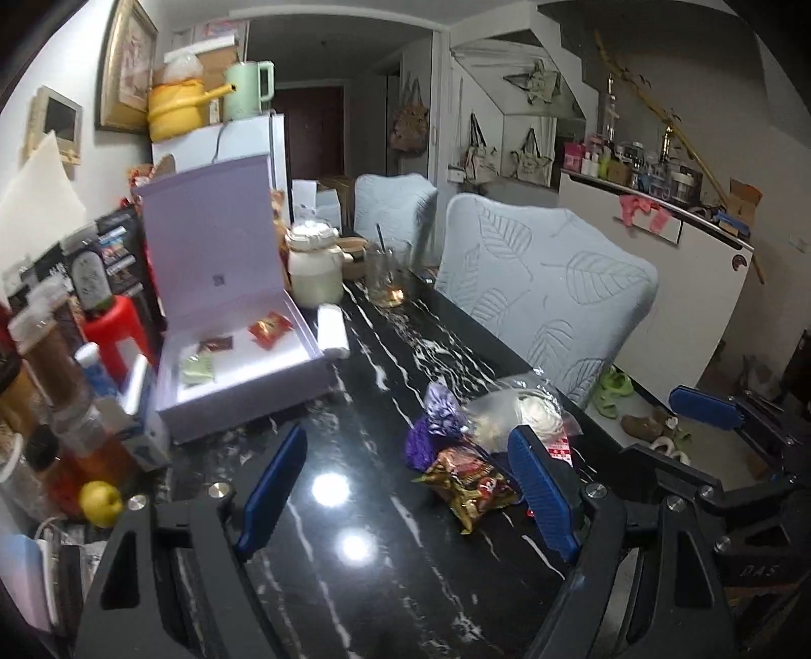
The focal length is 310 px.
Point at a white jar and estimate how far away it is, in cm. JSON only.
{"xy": [313, 269], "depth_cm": 49.5}
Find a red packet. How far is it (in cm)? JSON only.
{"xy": [270, 330], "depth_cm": 45.2}
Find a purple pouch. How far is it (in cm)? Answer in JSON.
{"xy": [436, 424], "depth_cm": 28.5}
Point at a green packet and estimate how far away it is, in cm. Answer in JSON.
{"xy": [199, 369], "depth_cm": 38.4}
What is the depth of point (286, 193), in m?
1.000
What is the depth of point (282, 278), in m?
0.498
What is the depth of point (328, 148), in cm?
324.8
